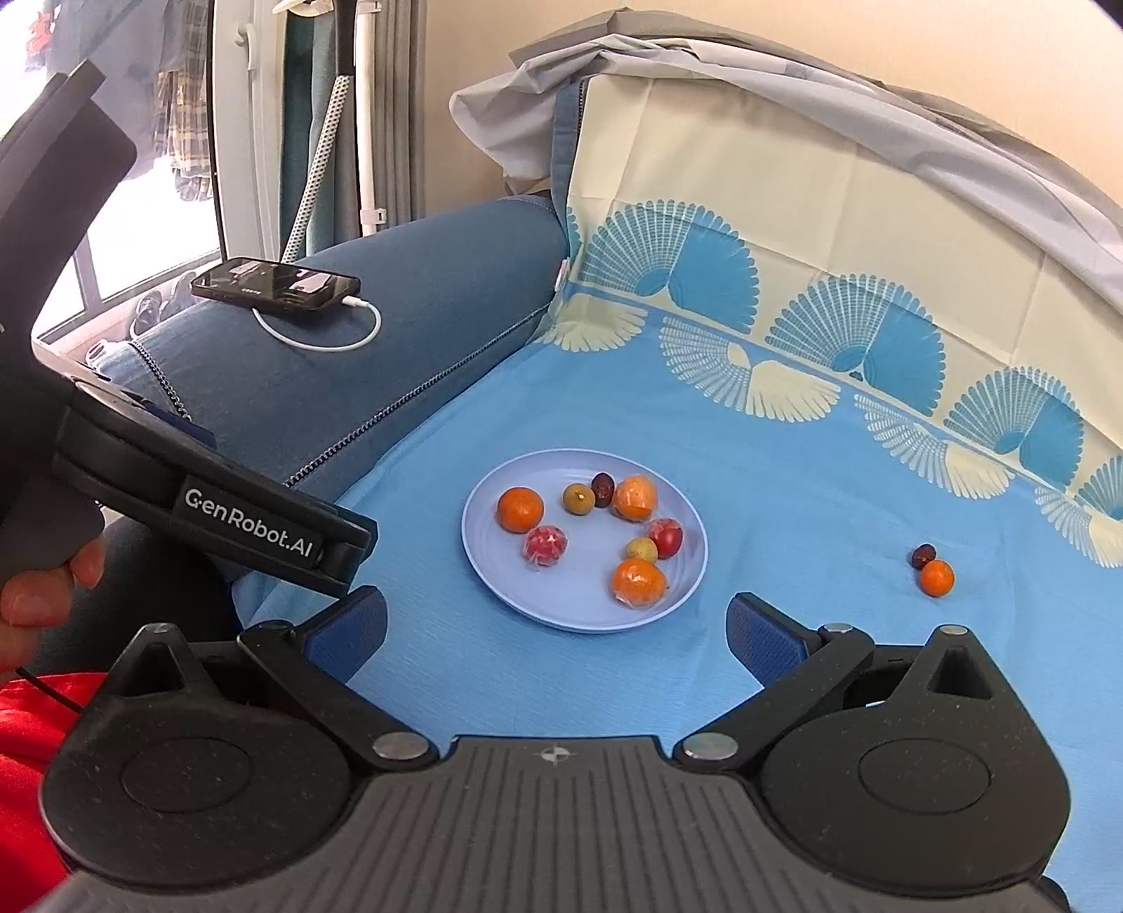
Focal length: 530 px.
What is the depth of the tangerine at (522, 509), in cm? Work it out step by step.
Real size ≈ 3.8 cm
Edges: (497, 507), (543, 512)
Apparent size = √((543 - 497)² + (512 - 507)²) = 46 px
Depth = focal length × real size / apparent size = 530 × 3.8 / 46 = 43.8 cm
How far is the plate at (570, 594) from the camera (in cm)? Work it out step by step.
Real size ≈ 20.0 cm
Edges: (463, 511), (704, 571)
Apparent size = √((704 - 463)² + (571 - 511)²) = 248 px
Depth = focal length × real size / apparent size = 530 × 20.0 / 248 = 42.7 cm
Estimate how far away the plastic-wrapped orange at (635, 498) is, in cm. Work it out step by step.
Real size ≈ 4.0 cm
Edges: (635, 475), (635, 521)
Apparent size = 521 - 475 = 46 px
Depth = focal length × real size / apparent size = 530 × 4.0 / 46 = 46.1 cm
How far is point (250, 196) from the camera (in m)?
0.915
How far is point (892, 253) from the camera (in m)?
0.571
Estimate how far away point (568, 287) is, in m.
0.758
